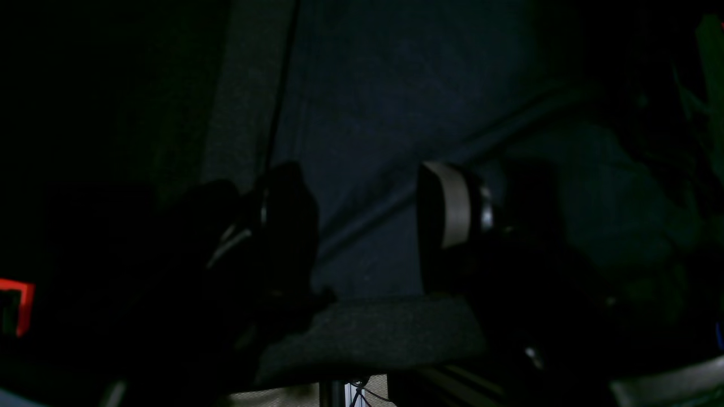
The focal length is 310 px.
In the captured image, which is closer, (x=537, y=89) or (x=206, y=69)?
(x=206, y=69)

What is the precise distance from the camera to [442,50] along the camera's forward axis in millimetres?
279

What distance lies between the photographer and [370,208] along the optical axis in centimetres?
23.6

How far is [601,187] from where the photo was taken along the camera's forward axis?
0.313 metres

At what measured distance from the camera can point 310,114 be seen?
23.2cm

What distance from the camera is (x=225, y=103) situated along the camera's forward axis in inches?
8.61

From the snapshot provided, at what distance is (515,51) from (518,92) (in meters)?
0.043

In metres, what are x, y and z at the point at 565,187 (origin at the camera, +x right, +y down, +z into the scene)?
(0.197, -0.019, 0.305)

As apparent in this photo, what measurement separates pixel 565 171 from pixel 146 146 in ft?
1.182

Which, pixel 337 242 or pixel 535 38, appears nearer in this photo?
pixel 337 242

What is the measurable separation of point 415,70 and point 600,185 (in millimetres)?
225

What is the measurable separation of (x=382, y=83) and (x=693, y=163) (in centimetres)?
37.5

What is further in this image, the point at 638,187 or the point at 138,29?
the point at 638,187

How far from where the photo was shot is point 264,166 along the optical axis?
21.9cm

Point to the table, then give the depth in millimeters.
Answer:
(374, 334), 212 millimeters

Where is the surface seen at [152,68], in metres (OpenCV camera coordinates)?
(-0.148, -0.095, 0.208)

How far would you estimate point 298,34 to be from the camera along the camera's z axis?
238 mm

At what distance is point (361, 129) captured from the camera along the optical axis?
24.2 centimetres
